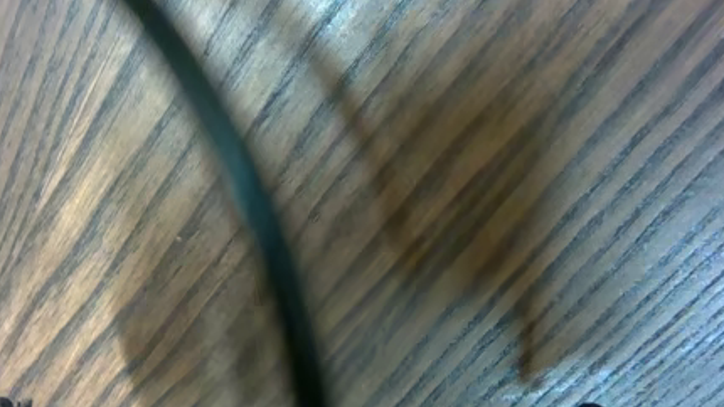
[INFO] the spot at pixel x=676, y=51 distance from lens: 9.6 cm
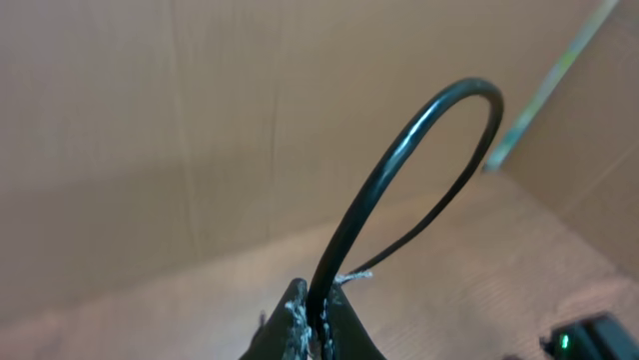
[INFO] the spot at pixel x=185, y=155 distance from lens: 46.5 cm
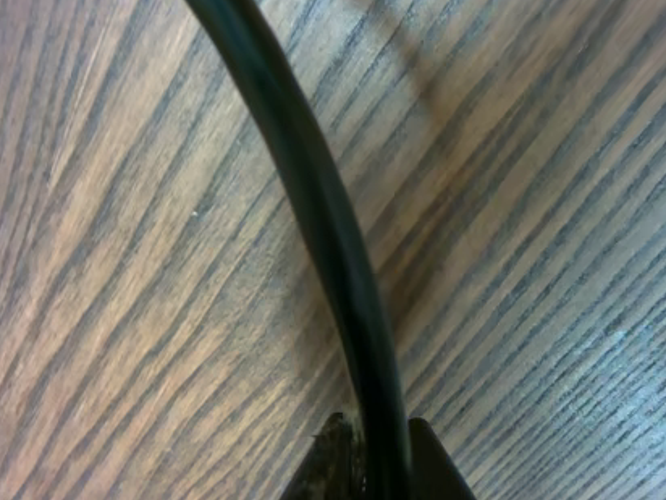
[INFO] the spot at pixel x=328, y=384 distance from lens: 12.1 cm
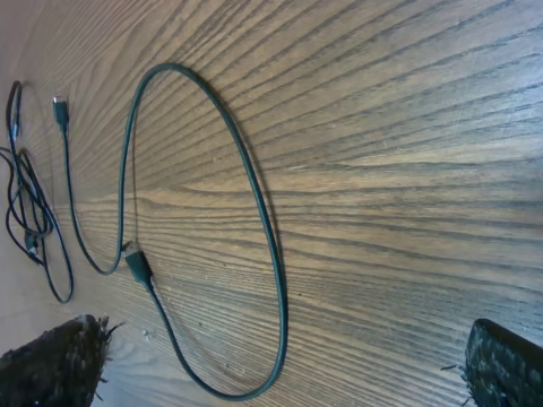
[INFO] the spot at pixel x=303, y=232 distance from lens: 18.9 cm
